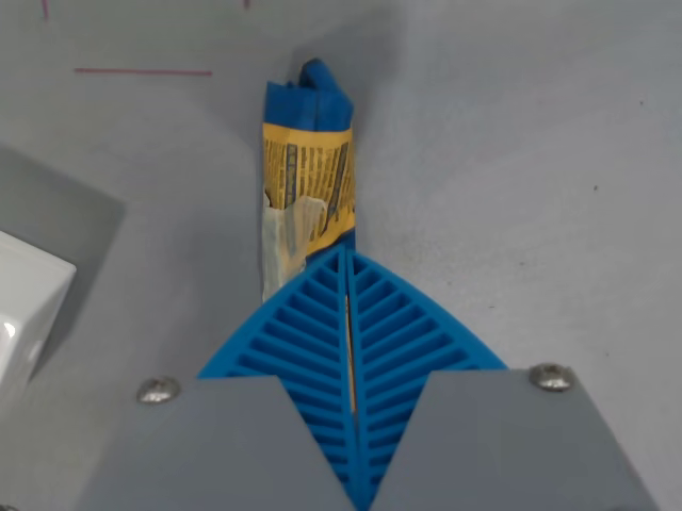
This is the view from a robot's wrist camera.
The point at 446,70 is 0.000 metres above the tabletop.
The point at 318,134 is 0.033 metres above the tabletop.
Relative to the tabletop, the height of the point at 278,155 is 0.029 metres.
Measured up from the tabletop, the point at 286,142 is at 0.030 metres.
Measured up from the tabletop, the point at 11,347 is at 0.046 metres.
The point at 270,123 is 0.023 metres above the tabletop.
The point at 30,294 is 0.029 metres above the tabletop.
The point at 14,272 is 0.021 metres above the tabletop.
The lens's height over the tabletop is 0.225 metres.
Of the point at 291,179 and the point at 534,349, the point at 534,349 is lower.
